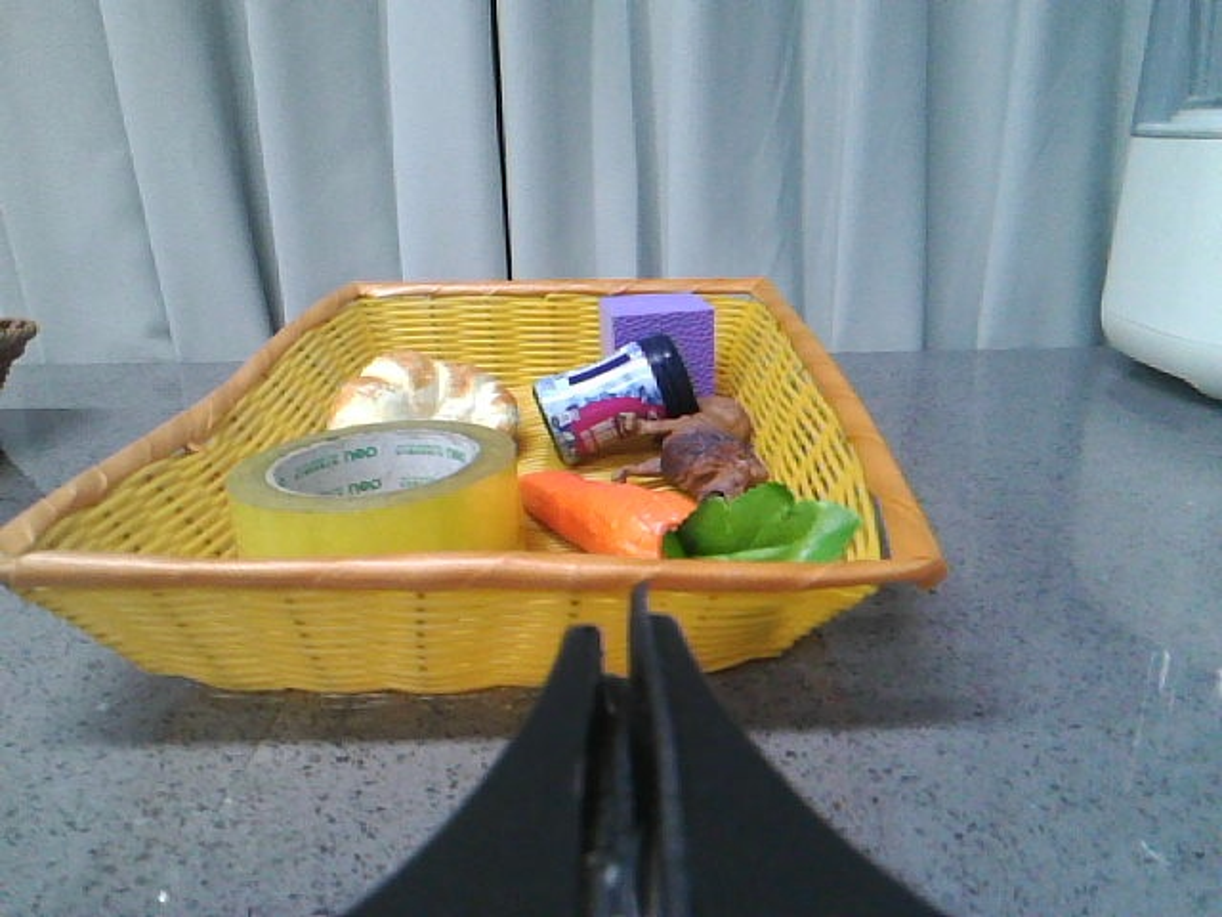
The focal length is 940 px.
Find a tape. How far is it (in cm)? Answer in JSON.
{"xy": [417, 497], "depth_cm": 33.0}
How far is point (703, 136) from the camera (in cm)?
70.5
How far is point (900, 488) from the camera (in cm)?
30.9
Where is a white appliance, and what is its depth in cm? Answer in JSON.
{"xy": [1165, 266], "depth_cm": 59.5}
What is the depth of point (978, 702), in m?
0.31
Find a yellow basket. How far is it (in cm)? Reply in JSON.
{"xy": [413, 625], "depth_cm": 28.9}
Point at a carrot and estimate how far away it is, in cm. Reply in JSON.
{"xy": [604, 516], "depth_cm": 36.3}
